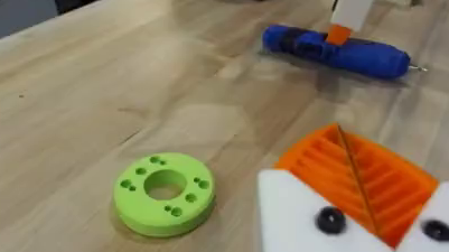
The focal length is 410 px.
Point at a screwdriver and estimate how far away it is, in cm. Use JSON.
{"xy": [371, 58], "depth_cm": 54.8}
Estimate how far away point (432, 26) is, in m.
0.725
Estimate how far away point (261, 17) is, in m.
0.723
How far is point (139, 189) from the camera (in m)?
0.360
